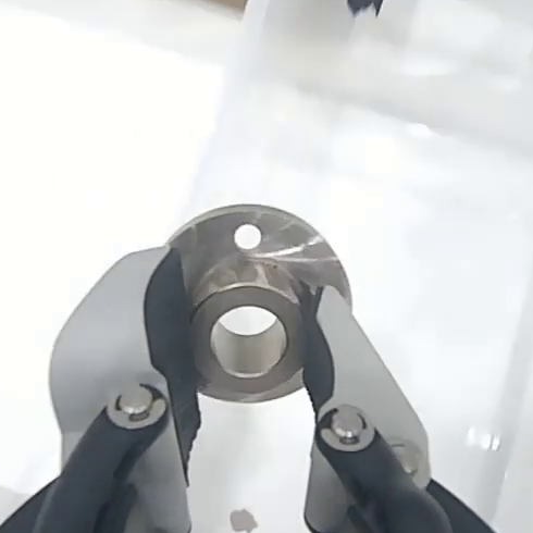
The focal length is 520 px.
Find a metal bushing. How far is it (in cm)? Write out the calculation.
Location: (243, 257)
Opposite edges: (246, 205), (287, 394)
Apparent size = sqrt((287 - 246)^2 + (394 - 205)^2) = 193 px
True size: about 5.1 cm
Depth = focal length * true size / apparent size = 520 * 5.1 / 193 = 13.7 cm
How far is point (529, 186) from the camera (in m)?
0.286
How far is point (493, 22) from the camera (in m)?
0.301
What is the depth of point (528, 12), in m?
0.302
